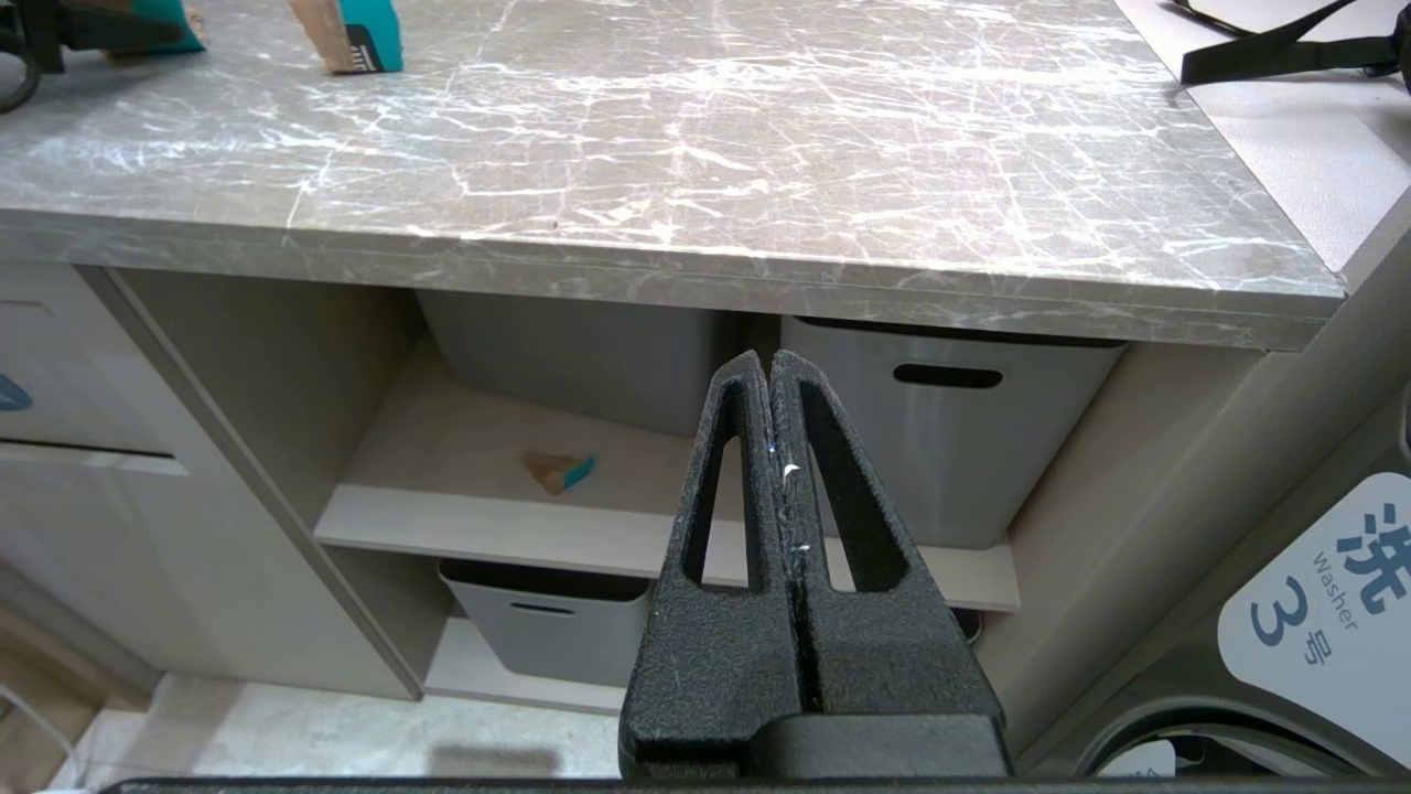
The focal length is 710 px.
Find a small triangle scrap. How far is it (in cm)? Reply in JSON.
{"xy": [561, 471], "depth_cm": 78.7}
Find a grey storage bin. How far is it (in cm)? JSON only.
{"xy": [948, 440], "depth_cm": 58.3}
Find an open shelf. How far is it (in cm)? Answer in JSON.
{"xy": [464, 514], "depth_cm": 75.2}
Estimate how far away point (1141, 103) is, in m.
0.475
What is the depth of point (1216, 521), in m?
0.463
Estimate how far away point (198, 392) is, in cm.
56.8
